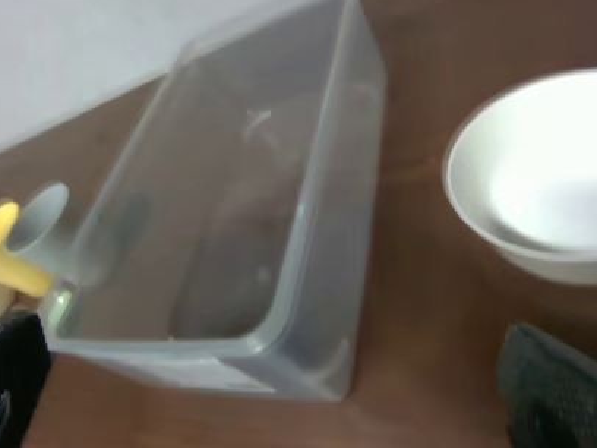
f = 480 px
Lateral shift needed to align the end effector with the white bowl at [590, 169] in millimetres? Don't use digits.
one hundred eighty millimetres to the right

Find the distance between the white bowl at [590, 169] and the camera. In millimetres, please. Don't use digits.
two hundred sixty-three millimetres

